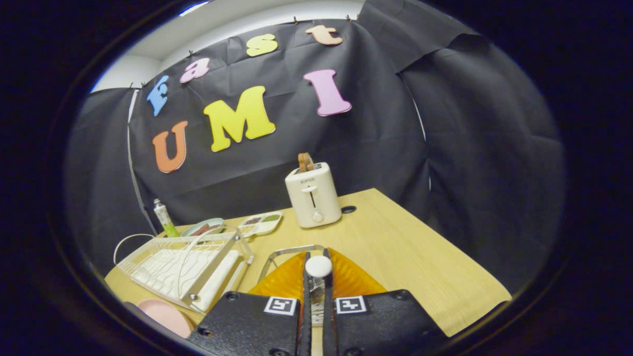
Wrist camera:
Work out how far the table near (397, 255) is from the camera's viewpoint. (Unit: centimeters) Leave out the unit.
24
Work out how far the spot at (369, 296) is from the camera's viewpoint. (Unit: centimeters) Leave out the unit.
6
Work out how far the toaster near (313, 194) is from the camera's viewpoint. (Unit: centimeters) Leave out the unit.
40
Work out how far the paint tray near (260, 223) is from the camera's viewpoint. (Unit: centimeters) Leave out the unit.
52
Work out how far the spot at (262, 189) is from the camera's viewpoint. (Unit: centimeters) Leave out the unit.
74
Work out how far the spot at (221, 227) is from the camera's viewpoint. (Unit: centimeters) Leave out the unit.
54
